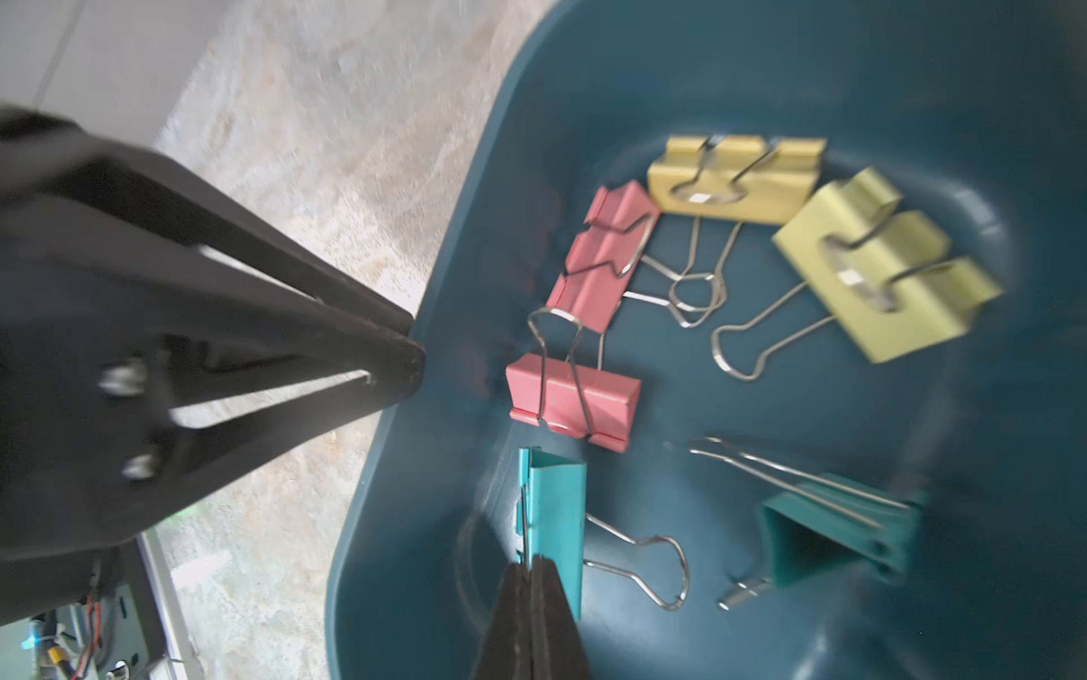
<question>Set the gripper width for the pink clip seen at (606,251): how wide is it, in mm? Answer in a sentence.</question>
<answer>The pink clip seen at (606,251) is approximately 26 millimetres in width.</answer>
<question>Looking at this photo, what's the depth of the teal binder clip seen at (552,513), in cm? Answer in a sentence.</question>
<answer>The teal binder clip seen at (552,513) lies at roughly 12.2 centimetres from the camera.</answer>
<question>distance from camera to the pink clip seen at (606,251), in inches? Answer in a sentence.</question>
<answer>In camera coordinates, the pink clip seen at (606,251) has a depth of 5.7 inches.</answer>
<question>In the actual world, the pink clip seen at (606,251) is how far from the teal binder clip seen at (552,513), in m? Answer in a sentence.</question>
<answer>The actual distance between the pink clip seen at (606,251) and the teal binder clip seen at (552,513) is close to 0.090 metres.</answer>
